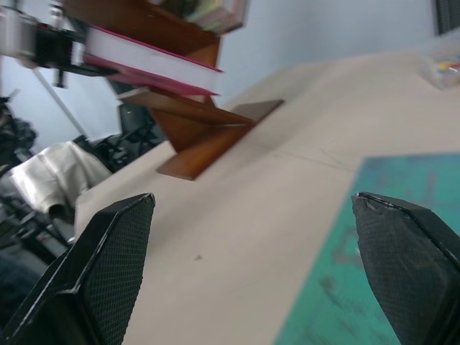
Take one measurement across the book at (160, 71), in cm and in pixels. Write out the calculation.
True span ~ 18.7 cm
Edge pixels: (85, 46), (215, 90)
Span in the image = sqrt((215 - 85)**2 + (90 - 46)**2) = 137 px
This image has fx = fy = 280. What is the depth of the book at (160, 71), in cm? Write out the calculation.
Distance from the camera = focal length * true span / span in the image = 280 * 18.7 / 137 = 38.2 cm
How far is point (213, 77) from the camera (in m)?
0.441
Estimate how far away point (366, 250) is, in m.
0.088
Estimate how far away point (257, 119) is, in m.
0.601
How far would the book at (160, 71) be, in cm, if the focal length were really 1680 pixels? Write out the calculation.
Distance from the camera = focal length * true span / span in the image = 1680 * 18.7 / 137 = 229.3 cm
